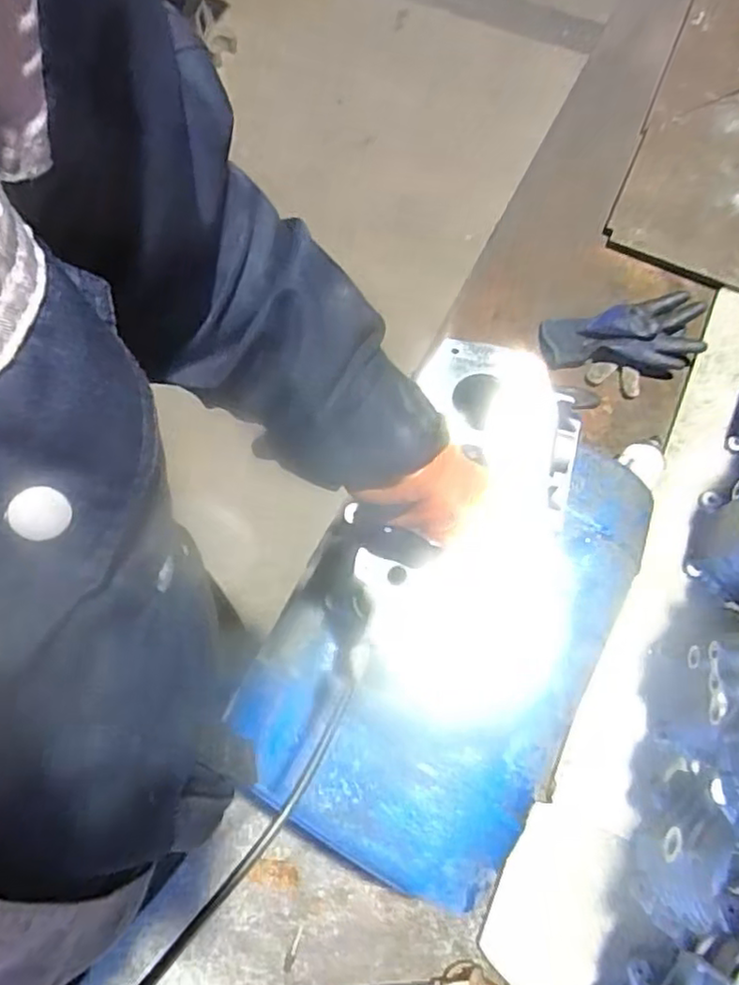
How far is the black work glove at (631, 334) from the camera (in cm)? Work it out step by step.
Opposite edges: (539, 346), (705, 309)
Real size ≈ 24.5 cm
Apparent size = sqrt((705 - 539)^2 + (346 - 309)^2) = 170 px
Focal length ≈ 660 px
Distance = focal length * real size / apparent size = 660 * 24.5 / 170 = 95.1 cm
